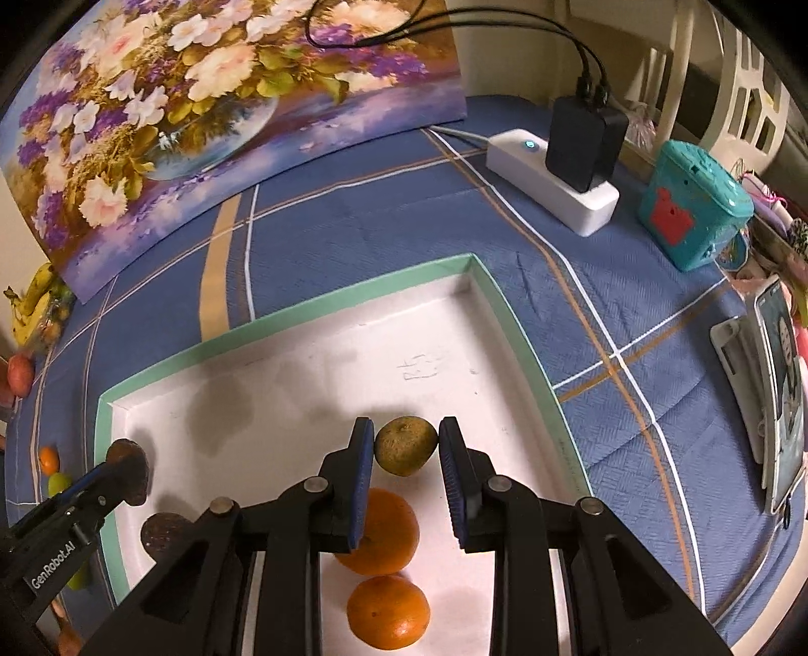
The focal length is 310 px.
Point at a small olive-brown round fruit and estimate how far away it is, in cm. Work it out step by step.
Pixel: (405, 442)
Opposite edges: (385, 424), (424, 464)
Apparent size = √((424 - 385)² + (464 - 424)²) = 56 px
Real size ≈ 2.2 cm
Depth = focal length · real size / apparent size = 310 · 2.2 / 56 = 12.2 cm
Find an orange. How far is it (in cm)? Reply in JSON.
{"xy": [388, 543], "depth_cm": 9.9}
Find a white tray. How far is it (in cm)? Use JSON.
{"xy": [242, 415], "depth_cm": 16.2}
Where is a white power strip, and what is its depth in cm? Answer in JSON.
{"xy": [517, 153], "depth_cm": 20.2}
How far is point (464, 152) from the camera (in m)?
0.25
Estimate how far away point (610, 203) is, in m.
0.17
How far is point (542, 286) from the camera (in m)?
0.17
